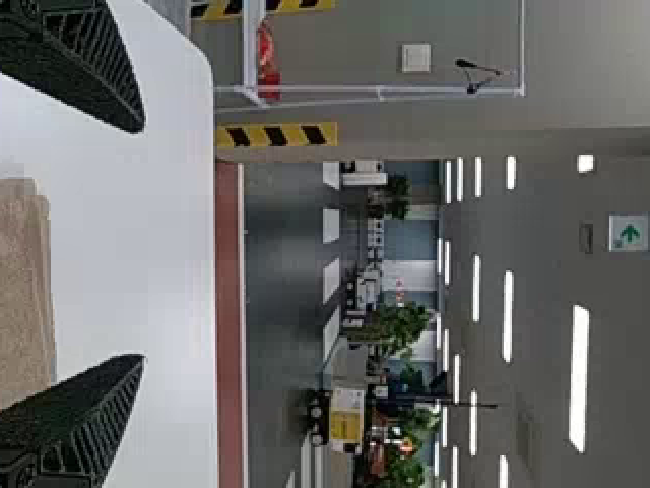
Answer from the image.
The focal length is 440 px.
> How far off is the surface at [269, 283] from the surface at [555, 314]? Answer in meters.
Approx. 2.90 m.
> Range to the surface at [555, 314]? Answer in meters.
Approx. 4.46 m.
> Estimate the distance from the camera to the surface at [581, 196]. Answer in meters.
Approx. 3.86 m.
